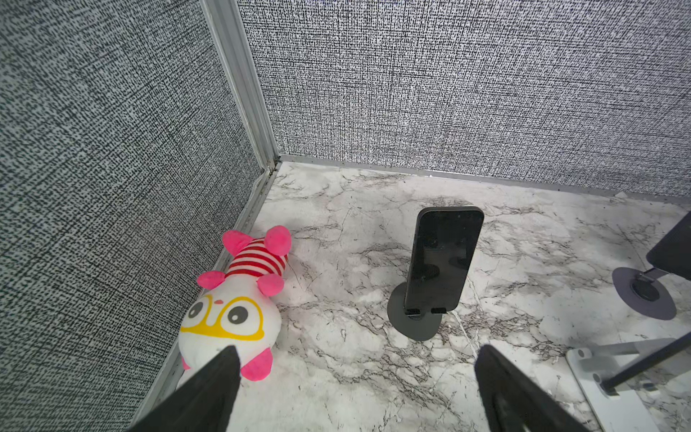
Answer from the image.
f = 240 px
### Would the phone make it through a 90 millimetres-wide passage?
yes

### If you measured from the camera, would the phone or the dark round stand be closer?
phone

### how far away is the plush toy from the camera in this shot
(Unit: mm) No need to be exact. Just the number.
304

